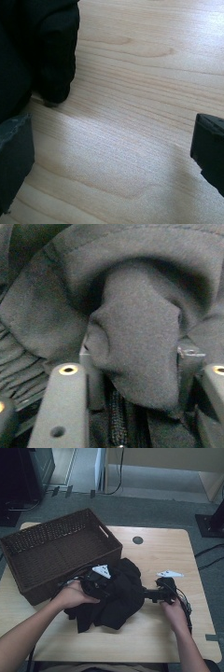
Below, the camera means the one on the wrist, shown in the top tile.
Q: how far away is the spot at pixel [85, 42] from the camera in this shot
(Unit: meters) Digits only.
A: 0.164
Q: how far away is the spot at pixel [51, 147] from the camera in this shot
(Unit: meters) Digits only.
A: 0.125
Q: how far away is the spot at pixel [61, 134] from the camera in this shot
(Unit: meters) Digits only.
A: 0.128
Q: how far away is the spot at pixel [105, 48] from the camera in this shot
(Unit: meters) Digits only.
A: 0.160
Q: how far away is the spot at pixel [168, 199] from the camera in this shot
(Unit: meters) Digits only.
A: 0.109
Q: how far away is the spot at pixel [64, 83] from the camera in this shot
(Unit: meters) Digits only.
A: 0.129
